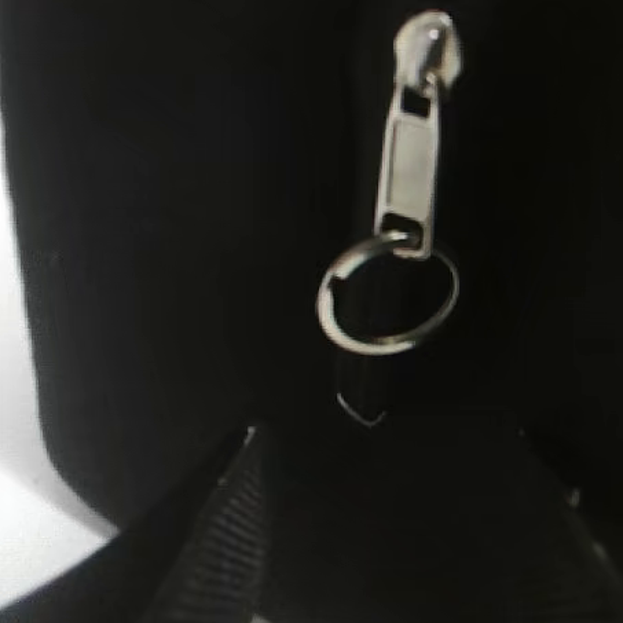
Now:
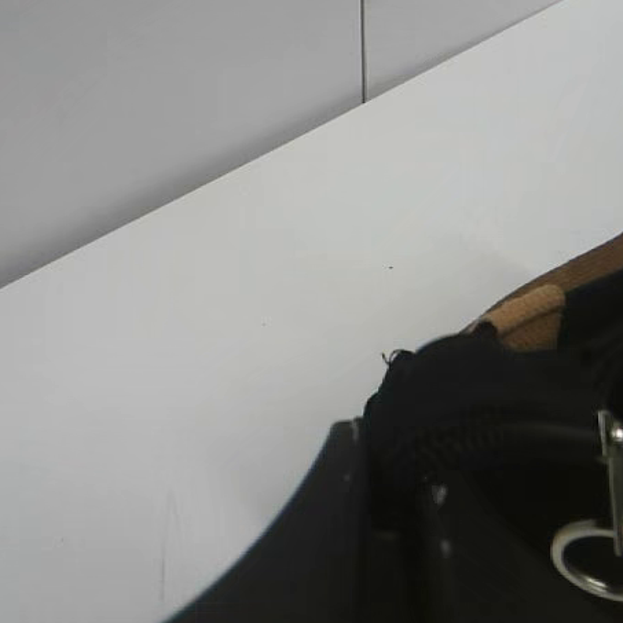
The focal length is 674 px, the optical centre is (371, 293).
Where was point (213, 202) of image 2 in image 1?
out of view
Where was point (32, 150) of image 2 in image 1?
out of view
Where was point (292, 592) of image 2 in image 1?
on the gripper
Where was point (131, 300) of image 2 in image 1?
out of view
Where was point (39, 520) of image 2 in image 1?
out of view
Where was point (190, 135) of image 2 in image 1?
out of view
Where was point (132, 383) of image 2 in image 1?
out of view
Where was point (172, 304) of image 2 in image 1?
out of view
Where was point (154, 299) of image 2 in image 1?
out of view
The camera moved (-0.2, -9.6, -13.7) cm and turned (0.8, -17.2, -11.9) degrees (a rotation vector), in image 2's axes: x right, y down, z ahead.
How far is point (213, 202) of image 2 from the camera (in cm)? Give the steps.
Match in image 1: out of view, so can't triangulate
Estimated depth ≈ 52.5 cm
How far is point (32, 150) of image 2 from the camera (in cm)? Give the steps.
Match in image 1: out of view, so can't triangulate
Estimated depth ≈ 46.1 cm
